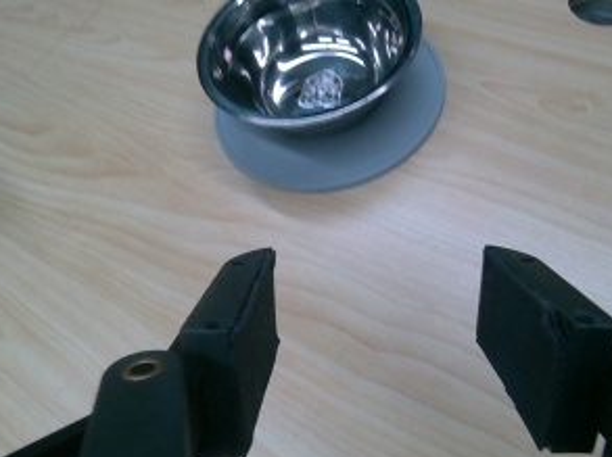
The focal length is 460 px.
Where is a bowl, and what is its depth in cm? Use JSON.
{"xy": [303, 59], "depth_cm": 32.0}
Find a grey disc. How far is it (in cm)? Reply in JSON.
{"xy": [335, 161], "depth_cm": 28.6}
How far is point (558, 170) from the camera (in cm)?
26.3
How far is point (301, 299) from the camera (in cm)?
25.4
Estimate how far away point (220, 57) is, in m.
0.287
